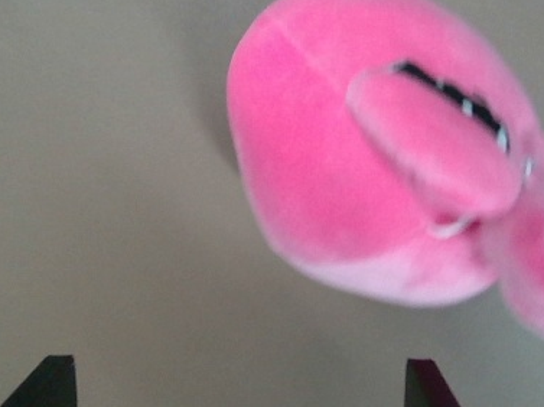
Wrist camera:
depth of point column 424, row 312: 38.7 centimetres
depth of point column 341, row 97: 20.6 centimetres
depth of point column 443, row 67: 19.4 centimetres
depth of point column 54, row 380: 14.0 centimetres
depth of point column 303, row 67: 22.2 centimetres
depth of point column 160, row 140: 36.5 centimetres
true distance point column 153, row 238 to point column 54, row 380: 24.9 centimetres
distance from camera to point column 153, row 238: 38.6 centimetres
